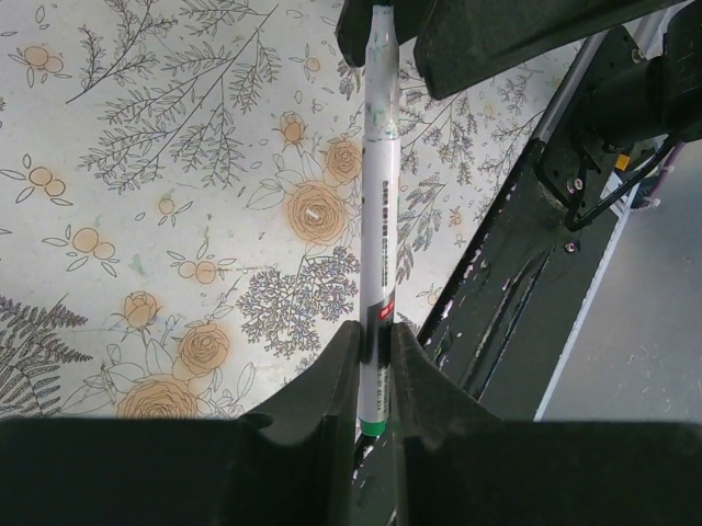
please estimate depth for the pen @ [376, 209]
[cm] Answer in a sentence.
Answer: It's 12.6 centimeters away.
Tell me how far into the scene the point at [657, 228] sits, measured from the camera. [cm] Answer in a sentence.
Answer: The camera is 45.8 centimeters from the point at [657, 228].
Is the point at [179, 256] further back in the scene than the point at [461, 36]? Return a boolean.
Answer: true
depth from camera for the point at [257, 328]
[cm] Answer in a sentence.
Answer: The camera is 28.4 centimeters from the point at [257, 328].
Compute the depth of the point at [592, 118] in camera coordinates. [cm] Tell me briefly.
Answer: 40.3 centimeters from the camera.
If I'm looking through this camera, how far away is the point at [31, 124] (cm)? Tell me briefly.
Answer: Close to 24.4 centimeters.
